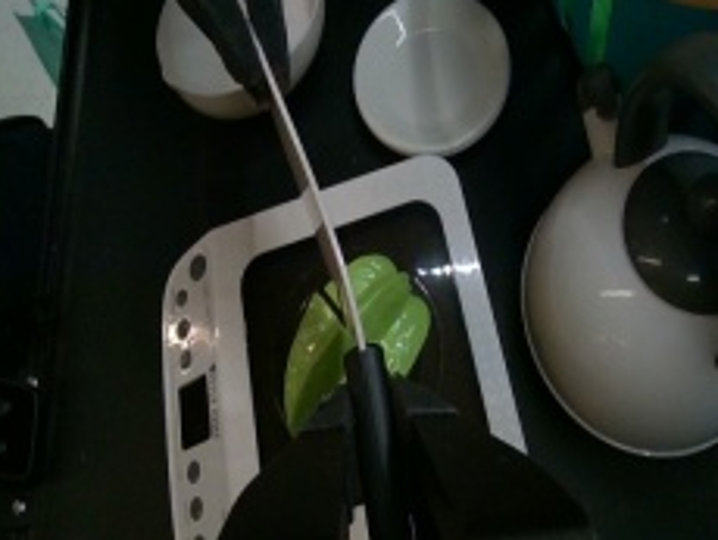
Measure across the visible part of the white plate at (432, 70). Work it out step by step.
Real size ~ 10.4 cm
Opposite edges: (354, 71), (510, 71)
Size in pixels = 510 - 354 = 156 px
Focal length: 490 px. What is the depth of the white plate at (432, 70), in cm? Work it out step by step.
Distance from the camera = focal length * real size / size in pixels = 490 * 10.4 / 156 = 32.7 cm
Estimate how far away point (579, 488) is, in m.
0.254
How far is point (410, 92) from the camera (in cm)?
33.1
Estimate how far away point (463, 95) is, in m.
0.323
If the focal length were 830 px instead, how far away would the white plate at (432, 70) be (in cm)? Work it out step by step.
Distance from the camera = focal length * real size / size in pixels = 830 * 10.4 / 156 = 55.3 cm
